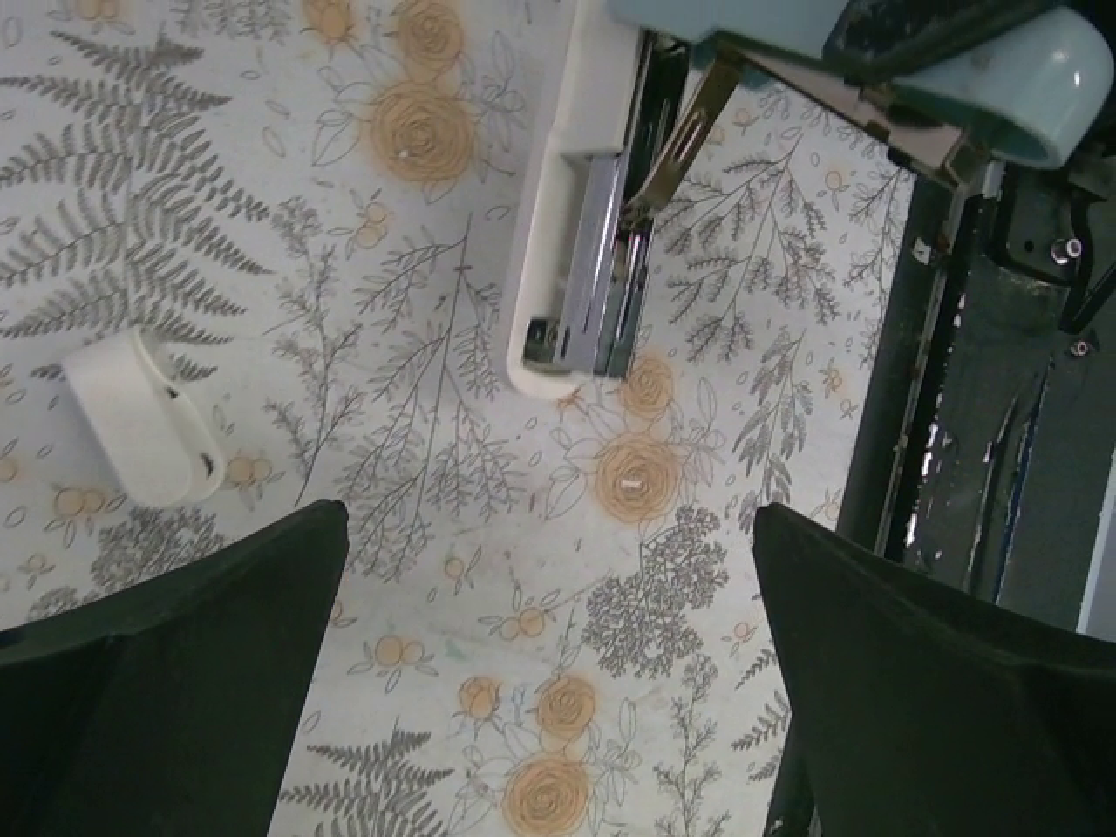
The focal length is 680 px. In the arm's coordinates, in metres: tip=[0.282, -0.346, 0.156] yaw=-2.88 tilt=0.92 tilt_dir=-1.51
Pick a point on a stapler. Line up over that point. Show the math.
Stapler: at (963, 86)
Going straight down, the gripper lands at: (464, 477)
Error right in the image: about 0.050 m
Error up in the image: about 0.070 m
Image right, in the arm's axes = (cos(yaw), sin(yaw)) = (cos(-2.88), sin(-2.88)) = (-0.966, -0.259)
Image up, in the arm's axes = (-sin(yaw), cos(yaw)) = (0.259, -0.966)
Move = error right * image right + error up * image up = 0.050 * (-0.966, -0.259) + 0.070 * (0.259, -0.966) = (-0.030, -0.081) m
New position = tip + move = (0.282, -0.346) + (-0.030, -0.081) = (0.252, -0.427) m
Length of the move = sqrt((-0.030)^2 + (-0.081)^2) = 0.086 m
Lined up before moving (within 0.02 m)? 0.086 >= 0.02, so no
